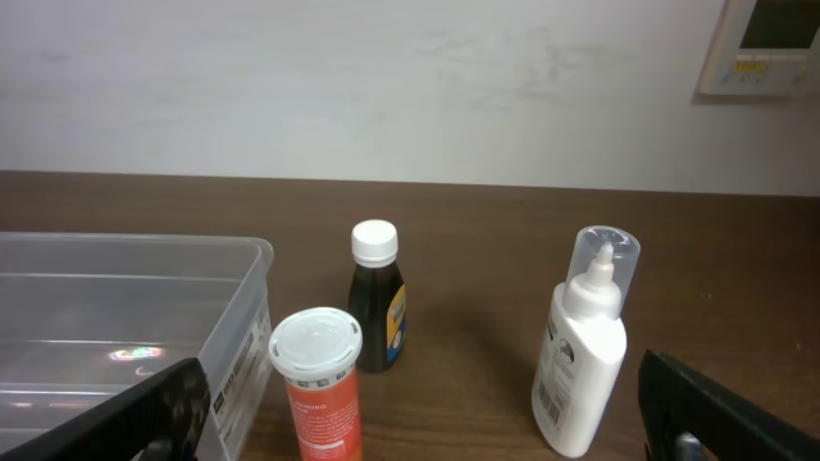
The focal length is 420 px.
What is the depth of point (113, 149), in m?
0.628
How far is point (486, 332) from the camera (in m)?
0.350
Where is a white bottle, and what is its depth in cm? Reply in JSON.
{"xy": [584, 337], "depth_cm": 21.0}
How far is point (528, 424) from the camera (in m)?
0.274
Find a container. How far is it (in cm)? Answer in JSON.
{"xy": [123, 302], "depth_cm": 31.3}
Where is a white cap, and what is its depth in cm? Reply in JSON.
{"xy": [374, 237], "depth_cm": 26.5}
